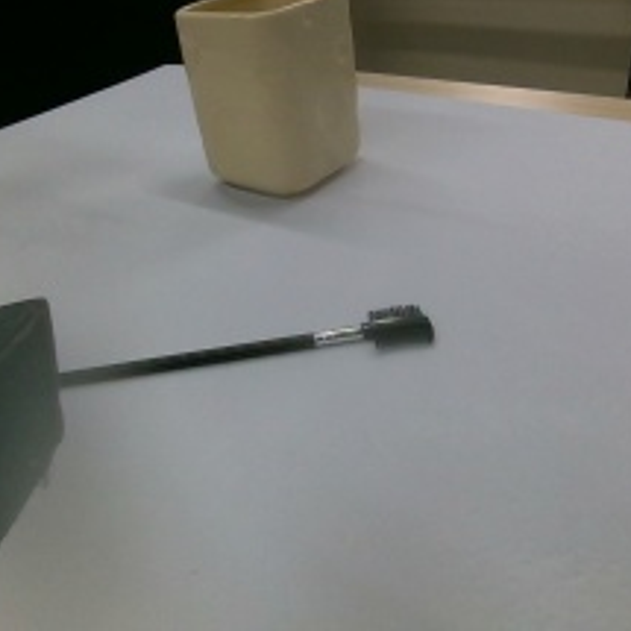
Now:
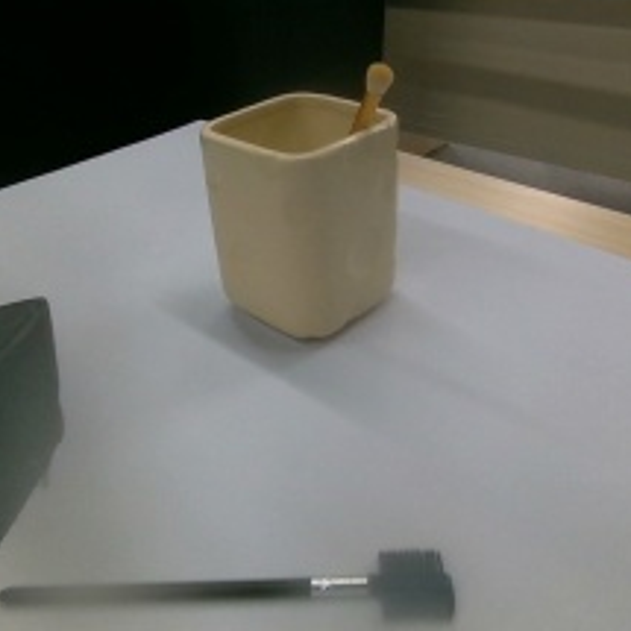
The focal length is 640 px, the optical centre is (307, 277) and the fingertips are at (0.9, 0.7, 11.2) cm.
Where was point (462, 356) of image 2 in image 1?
[429, 191]
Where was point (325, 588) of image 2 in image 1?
[327, 337]
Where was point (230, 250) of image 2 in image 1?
[211, 119]
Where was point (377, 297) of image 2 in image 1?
[347, 158]
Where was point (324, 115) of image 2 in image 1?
out of view
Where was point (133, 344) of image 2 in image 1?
[133, 219]
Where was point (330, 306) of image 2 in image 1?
[305, 159]
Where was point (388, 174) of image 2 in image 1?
[347, 36]
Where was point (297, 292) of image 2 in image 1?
[275, 146]
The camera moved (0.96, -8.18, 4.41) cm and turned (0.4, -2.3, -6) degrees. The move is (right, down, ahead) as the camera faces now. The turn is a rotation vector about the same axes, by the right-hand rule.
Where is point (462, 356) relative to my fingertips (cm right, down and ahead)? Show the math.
In image 1: (429, 191)
Lens distortion: small
Without the rotation = (429, 191) rotated by (-0.4, 2.3, 6) degrees = (464, 209)
Parallax in y = 209 - 356 = -147 px
Pixels from centre = 209 - 277 = -68 px
Depth = (focal length * move down - pixels from centre * move ahead) / parallax = (640 * (-8.18) - (-68) * 4.41) / (-147) = (-5235.2 - (-299.88)) / (-147) = -4935.32 / (-147) = 33.6 cm
Right of the camera = (x - centre x) * depth / focal length = (462 - 307) * 33.6 / 640 = 8.1 cm
Down from the camera = (y - centre y) * depth / focal length = (356 - 277) * 33.6 / 640 = 4.1 cm
From the fingertips = (right, down, depth) - fingertips = (8.1, 4.1, 33.6) - (0.9, 0.7, 11.2) = (7.2, 3.4, 22.4) cm
Between the fingers? no
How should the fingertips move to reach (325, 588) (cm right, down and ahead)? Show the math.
In image 1: (327, 337)
Lens distortion: small
Without the rotation = (327, 337) rotated by (-0.4, 2.3, 6) degrees = (346, 345)
Parallax in y = 345 - 588 = -243 px
Pixels from centre = 345 - 277 = 68 px
Depth = (focal length * move down - pixels from centre * move ahead) / parallax = (640 * (-8.18) - 68 * 4.41) / (-243) = (-5235.2 - 299.88) / (-243) = -5535.08 / (-243) = 22.8 cm
Right of the camera = (x - centre x) * depth / focal length = (325 - 307) * 22.8 / 640 = 0.6 cm
Down from the camera = (y - centre y) * depth / focal length = (588 - 277) * 22.8 / 640 = 11.1 cm
From the fingertips = (right, down, depth) - fingertips = (0.6, 11.1, 22.8) - (0.9, 0.7, 11.2) = (-0.3, 10.4, 11.6) cm
Between the fingers? no
